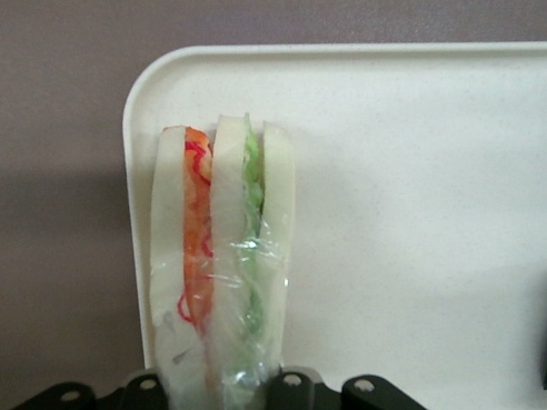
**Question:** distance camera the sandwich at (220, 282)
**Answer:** 5.2 inches

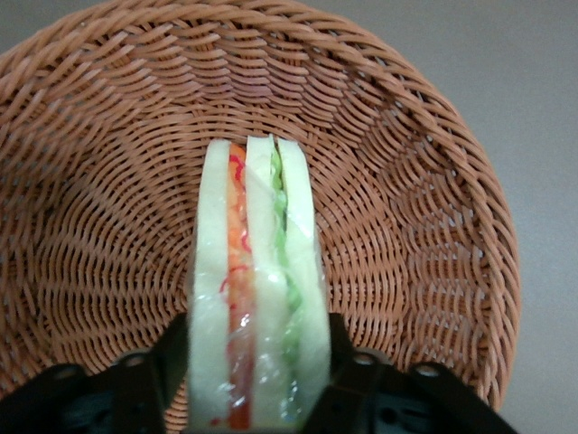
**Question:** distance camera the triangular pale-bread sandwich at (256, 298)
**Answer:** 5.1 inches

